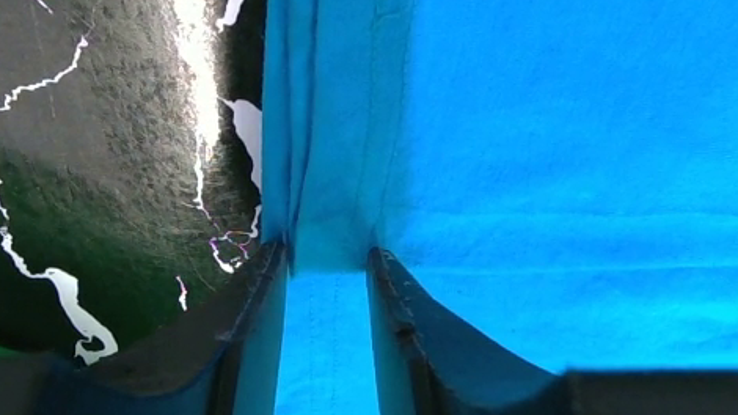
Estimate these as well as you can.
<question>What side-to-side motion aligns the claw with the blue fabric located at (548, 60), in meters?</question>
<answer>Estimate: 0.047 m right.</answer>
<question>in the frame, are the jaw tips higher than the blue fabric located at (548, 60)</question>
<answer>No.</answer>
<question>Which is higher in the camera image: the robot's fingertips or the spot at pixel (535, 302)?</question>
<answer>In the camera image, the robot's fingertips appear higher than the spot at pixel (535, 302).</answer>
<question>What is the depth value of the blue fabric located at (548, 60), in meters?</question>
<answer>Maybe 0.128 m.</answer>
